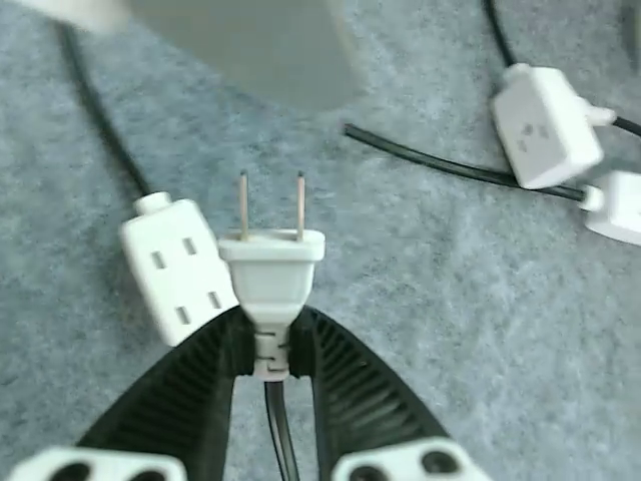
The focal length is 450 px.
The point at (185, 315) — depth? The z-distance from the camera to the point at (185, 315) is 17.2 centimetres.
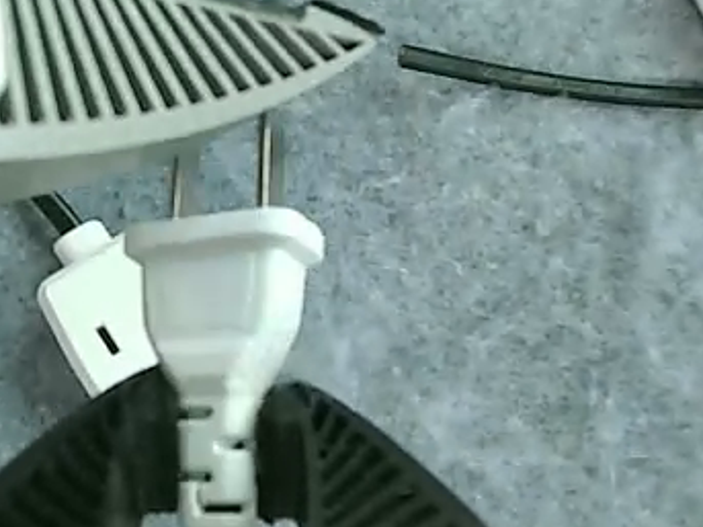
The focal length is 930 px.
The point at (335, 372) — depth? The z-distance from the camera to the point at (335, 372) is 22.8 centimetres.
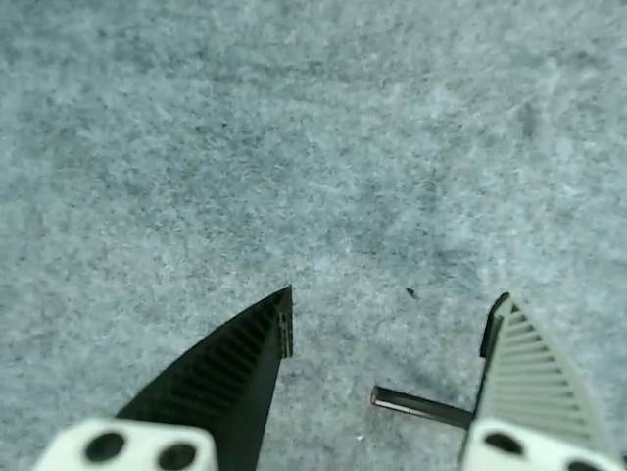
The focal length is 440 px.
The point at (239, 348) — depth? The z-distance from the camera to the point at (239, 348) is 10.7 centimetres.
